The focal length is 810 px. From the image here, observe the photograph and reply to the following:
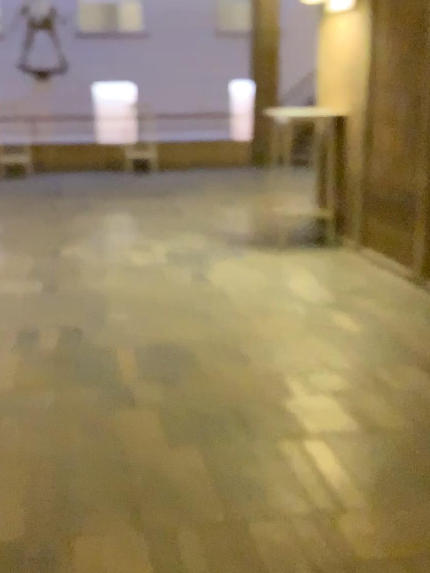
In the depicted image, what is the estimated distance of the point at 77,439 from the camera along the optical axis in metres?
3.29

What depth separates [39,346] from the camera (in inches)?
175

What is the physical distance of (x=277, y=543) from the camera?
2526mm

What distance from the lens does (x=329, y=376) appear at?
401cm

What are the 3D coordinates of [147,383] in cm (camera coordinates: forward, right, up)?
(391, -33, -47)

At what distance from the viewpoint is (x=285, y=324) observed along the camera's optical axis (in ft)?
15.9

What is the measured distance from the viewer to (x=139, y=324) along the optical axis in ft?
15.9

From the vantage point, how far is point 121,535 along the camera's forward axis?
2.56 meters

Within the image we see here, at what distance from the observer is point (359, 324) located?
16.0 feet

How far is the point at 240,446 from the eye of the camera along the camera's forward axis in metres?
3.23

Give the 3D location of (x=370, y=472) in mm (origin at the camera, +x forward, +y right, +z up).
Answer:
(3002, 576, -691)
